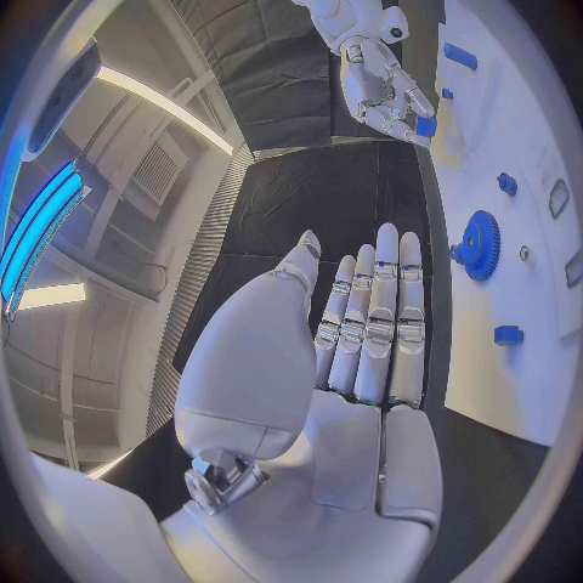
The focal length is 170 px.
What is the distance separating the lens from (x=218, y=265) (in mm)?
1176

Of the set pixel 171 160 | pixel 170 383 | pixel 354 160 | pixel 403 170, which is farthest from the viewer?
pixel 171 160

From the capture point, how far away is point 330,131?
3.423 feet

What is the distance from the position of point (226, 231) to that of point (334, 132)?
1.10m

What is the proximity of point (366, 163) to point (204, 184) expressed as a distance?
1977 millimetres

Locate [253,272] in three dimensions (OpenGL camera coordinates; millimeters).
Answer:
(-255, 107, -1000)

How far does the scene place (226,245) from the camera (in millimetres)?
1208

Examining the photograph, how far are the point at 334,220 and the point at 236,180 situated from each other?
1.31m

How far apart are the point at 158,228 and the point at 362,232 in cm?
238.7

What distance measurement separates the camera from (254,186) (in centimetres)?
126.1

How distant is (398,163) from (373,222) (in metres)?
0.42

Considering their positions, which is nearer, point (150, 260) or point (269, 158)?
point (269, 158)

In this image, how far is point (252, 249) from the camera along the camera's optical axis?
1068 millimetres

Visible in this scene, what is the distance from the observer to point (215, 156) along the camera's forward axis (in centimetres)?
195.6

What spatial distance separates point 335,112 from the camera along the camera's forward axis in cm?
92.9

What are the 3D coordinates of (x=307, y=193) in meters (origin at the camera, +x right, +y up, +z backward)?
(0.089, 0.521, -0.989)

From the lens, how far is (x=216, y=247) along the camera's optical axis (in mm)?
1346

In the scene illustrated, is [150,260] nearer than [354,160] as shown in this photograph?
No

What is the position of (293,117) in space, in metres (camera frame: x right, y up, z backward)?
(-0.007, 1.119, -1.016)

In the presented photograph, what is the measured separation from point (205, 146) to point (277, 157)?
5.589ft

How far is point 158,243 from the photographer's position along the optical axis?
165.9 centimetres

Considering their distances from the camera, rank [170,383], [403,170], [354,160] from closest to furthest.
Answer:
1. [403,170]
2. [354,160]
3. [170,383]

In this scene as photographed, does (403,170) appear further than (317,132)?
No
